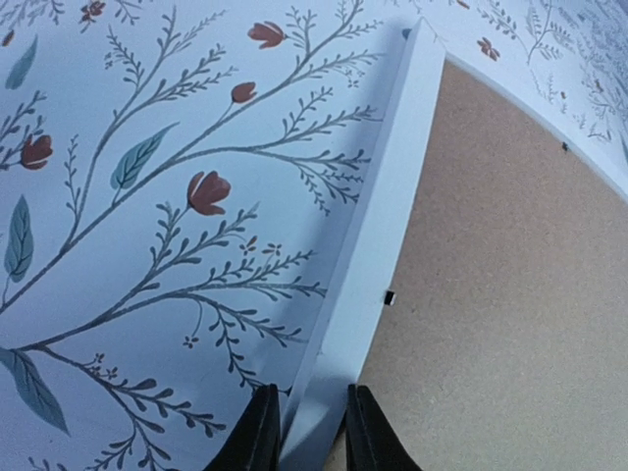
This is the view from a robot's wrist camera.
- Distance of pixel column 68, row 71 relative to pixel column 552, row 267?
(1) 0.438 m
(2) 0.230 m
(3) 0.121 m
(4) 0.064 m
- (2)
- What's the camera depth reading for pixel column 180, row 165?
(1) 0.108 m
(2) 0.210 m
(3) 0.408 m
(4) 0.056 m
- (1)
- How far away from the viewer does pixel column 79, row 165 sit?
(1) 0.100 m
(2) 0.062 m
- (1)
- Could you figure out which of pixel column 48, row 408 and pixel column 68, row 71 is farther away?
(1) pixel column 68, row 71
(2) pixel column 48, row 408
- (1)
